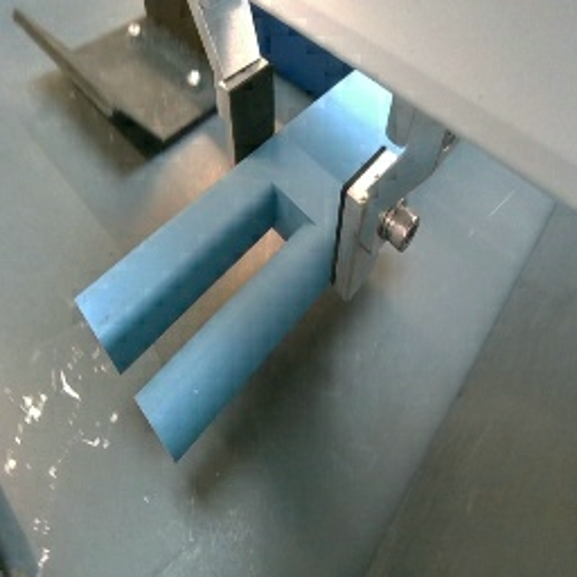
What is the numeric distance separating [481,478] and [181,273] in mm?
120

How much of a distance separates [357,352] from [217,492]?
0.081 meters

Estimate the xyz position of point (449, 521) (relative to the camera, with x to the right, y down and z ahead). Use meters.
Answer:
(0.058, 0.060, 0.120)

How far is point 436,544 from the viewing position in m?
0.117

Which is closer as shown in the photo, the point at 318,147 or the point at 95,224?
the point at 318,147

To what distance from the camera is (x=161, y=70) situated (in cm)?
26.6

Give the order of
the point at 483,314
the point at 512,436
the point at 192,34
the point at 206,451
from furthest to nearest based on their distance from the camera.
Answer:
the point at 192,34 > the point at 483,314 > the point at 206,451 > the point at 512,436

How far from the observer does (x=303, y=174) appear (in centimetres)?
14.5

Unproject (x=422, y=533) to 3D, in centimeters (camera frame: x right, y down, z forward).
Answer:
(5.0, 6.5, 12.3)

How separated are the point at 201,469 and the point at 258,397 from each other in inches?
1.31

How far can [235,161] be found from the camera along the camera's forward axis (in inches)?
6.22

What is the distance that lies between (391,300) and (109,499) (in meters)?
0.149

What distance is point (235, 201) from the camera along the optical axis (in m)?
0.138

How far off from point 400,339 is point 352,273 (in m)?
0.067

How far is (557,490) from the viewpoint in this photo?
108 mm

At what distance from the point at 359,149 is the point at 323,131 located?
0.018 metres

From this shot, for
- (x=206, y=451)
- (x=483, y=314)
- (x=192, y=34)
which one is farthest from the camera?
(x=192, y=34)

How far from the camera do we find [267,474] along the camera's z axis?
146 millimetres

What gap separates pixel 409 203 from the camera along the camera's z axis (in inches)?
8.80

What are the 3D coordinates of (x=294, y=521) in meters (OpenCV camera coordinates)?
(0.005, 0.069, 0.139)

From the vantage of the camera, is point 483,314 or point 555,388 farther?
point 483,314

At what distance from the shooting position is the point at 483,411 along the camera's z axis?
0.471ft

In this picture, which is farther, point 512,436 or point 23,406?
point 23,406
